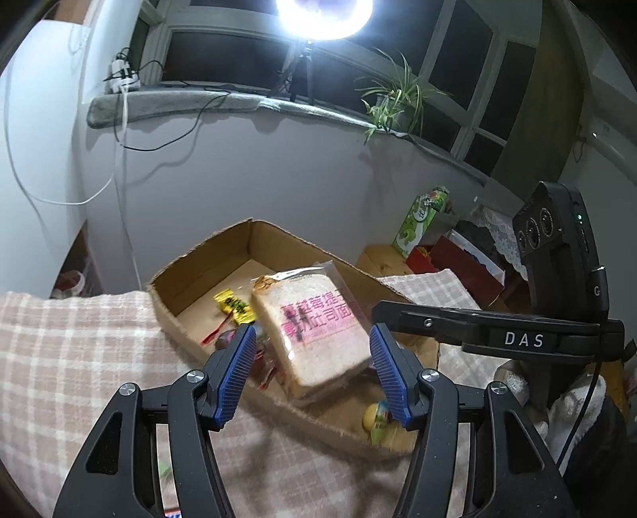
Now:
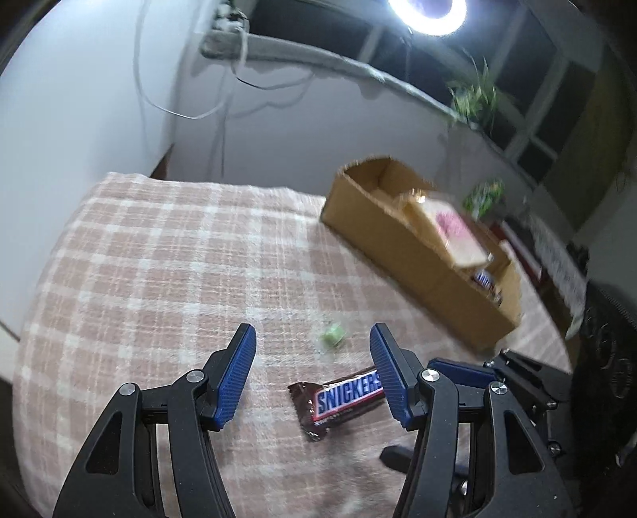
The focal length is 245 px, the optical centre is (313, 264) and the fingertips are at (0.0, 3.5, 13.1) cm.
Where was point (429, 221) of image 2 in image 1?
[273, 321]
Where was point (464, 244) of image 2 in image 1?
[329, 342]
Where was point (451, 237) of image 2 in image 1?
[306, 338]
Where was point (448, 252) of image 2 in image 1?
[295, 365]
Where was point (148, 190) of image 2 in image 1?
[28, 314]
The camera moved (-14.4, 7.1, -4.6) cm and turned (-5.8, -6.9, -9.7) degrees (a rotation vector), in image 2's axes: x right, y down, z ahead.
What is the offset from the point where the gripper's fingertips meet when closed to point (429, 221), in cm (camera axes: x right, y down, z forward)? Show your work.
Same point in image 1: (273, 321)
Lens distortion: too large to triangulate
Depth by eye ≈ 24.9 cm
Right of the camera ≈ 13.0 cm
Down from the camera ≈ -4.9 cm
Offset = (right, down, depth) − fingertips = (13.0, -4.9, 24.9) − (0.0, 3.5, 13.1) = (13.0, -8.4, 11.8) cm
If I closed now, would that point be between the fingertips? no
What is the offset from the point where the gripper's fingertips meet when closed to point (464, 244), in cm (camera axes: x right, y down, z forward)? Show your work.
Same point in image 1: (329, 342)
Lens distortion: too large to triangulate
Depth by eye ≈ 24.5 cm
Right of the camera ≈ 17.5 cm
Down from the camera ≈ -2.4 cm
Offset = (right, down, depth) − fingertips = (17.5, -2.4, 24.5) − (0.0, 3.5, 13.1) = (17.5, -5.9, 11.4) cm
If I closed now, would that point be between the fingertips? no
